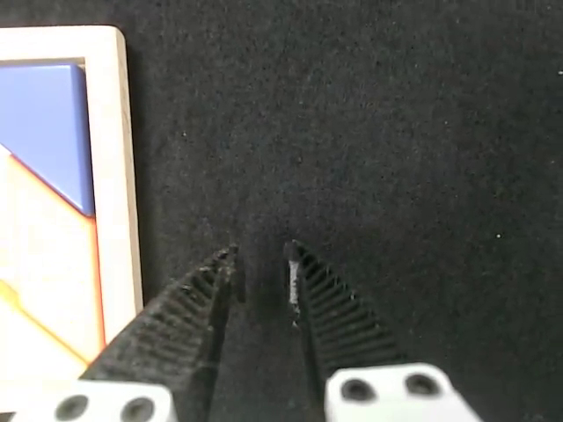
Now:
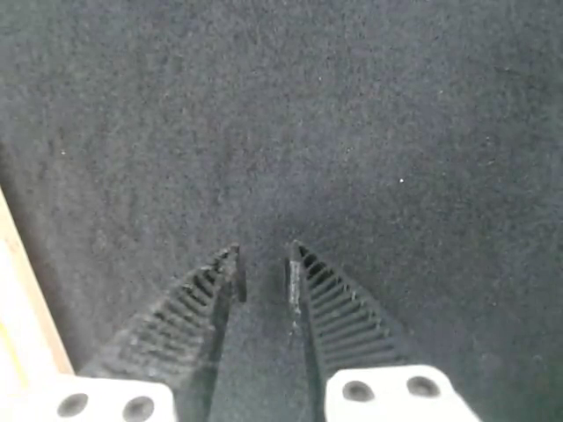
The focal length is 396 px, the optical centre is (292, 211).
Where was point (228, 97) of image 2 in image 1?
[356, 119]
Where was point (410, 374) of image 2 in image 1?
on the gripper
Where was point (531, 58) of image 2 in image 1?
out of view
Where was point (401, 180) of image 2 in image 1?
[497, 238]
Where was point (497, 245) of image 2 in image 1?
out of view
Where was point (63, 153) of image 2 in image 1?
[186, 133]
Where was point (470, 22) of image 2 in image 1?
out of view
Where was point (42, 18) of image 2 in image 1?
out of view
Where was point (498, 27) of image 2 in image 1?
out of view
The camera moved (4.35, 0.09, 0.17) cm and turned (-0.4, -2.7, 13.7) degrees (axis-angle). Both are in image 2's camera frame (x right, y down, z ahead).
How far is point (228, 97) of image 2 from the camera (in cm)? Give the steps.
In image 1: (356, 119)
Lens distortion: small
Corrected for the turn = (356, 119) rotated by (0.4, 2.7, -13.7) degrees = (351, 101)
Disparity in x = 351 - 228 = 123 px
Pixels from centre = 351 - 292 = 59 px
Depth = (focal length * move right - pixels from centre * move ahead) / disparity = (396 * 4.35 - 59 * 0.17) / 123 = (1722.6 - 10.03) / 123 = 1712.57 / 123 = 13.9 cm
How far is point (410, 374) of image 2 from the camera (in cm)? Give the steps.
In image 1: it moves with the camera, so can't triangulate
Estimated depth ≈ 7.9 cm
